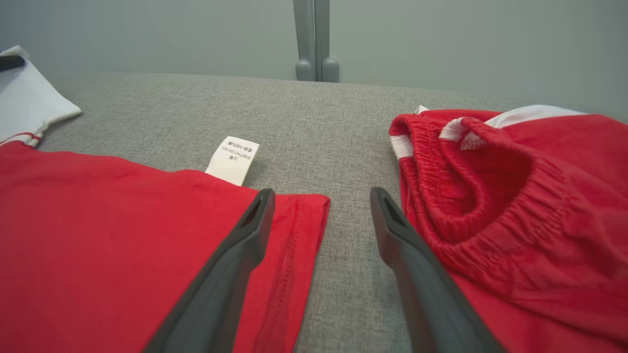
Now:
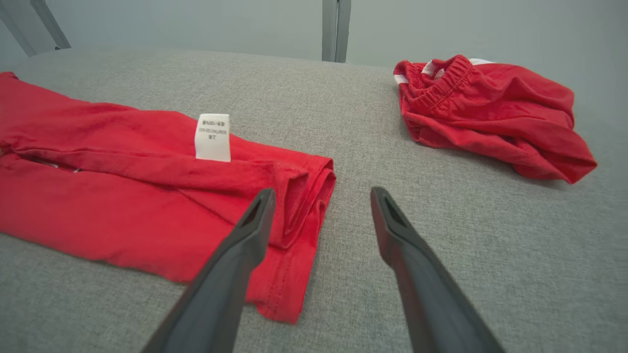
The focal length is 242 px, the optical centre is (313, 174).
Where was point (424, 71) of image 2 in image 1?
[445, 136]
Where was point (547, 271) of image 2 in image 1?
out of view
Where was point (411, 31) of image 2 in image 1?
[412, 15]
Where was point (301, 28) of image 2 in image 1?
[268, 18]
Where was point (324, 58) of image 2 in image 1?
[301, 54]
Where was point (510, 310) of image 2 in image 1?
out of view
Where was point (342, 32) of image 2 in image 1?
[321, 20]
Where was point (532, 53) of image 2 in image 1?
[572, 41]
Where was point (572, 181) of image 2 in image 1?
out of view
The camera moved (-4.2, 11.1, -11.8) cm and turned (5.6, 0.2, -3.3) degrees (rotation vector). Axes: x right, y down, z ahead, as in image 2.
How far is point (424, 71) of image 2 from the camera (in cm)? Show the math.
In image 1: (445, 136)
Lens distortion: small
Corrected for the turn = (445, 136) rotated by (-5.6, -0.2, 3.3) degrees = (444, 168)
Shift in y = 168 - 71 = 97 px
Pixels from centre = 168 - 174 = -6 px
Depth = (focal length · move down - pixels from centre · move ahead) / shift = (242 · 11.1 - (-6) · (-11.8)) / 97 = (2686.2 - 70.8) / 97 = 2615.4 / 97 = 27.0 cm
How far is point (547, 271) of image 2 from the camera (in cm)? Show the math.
In image 1: out of view, so can't triangulate
Estimated depth ≈ 14.2 cm
